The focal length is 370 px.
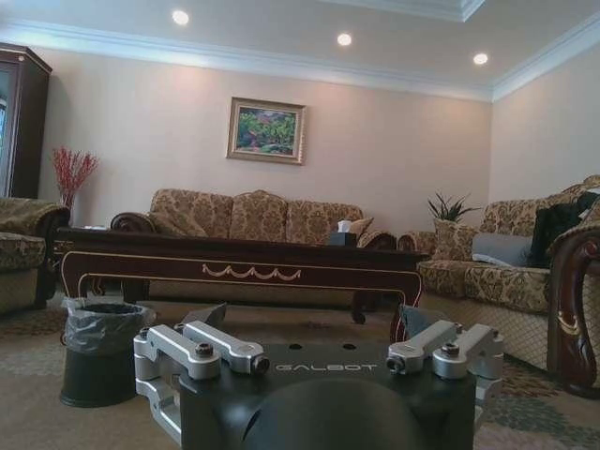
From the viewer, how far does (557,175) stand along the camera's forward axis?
3.24 metres

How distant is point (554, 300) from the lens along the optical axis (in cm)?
146.5

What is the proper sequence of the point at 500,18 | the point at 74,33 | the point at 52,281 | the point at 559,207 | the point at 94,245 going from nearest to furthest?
the point at 94,245, the point at 559,207, the point at 52,281, the point at 500,18, the point at 74,33

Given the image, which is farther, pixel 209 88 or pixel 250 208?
pixel 209 88

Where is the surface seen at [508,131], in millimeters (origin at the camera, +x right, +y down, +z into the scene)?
(2289, -1029, 3920)

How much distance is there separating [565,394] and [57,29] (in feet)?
15.72

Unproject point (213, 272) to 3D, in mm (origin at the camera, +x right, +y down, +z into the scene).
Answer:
(-374, 205, 1670)

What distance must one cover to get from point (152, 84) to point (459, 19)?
2.95m

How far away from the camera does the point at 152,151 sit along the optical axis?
3705mm

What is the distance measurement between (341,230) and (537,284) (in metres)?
0.99

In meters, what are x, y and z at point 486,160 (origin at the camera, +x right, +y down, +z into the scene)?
(2.165, -0.757, 4.153)

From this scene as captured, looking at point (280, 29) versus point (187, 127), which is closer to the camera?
point (280, 29)

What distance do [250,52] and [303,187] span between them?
152.0 centimetres

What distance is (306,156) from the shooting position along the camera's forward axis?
3.90 metres

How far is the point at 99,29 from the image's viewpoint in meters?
3.62

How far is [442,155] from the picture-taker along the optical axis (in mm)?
4086

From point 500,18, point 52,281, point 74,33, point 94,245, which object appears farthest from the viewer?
point 74,33

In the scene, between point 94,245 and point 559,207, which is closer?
point 94,245

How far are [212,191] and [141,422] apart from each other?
9.699 feet

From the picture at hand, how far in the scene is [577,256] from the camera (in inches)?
55.02

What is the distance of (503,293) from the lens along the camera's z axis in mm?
1728

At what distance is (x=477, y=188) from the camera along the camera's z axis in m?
4.11

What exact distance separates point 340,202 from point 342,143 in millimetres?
640
